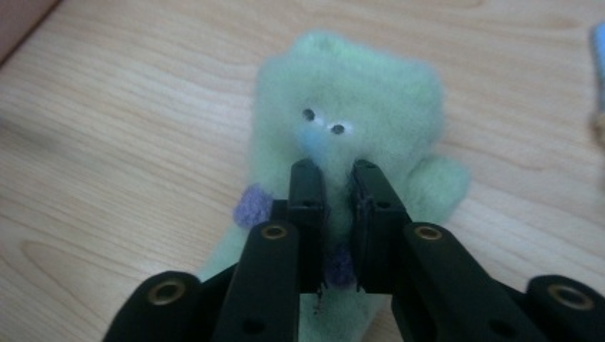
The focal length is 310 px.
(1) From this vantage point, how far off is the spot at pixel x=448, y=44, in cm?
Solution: 17.0
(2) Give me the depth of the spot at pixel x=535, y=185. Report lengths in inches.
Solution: 5.5
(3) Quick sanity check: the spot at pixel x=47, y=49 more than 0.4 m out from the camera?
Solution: No
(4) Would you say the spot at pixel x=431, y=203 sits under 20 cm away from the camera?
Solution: Yes
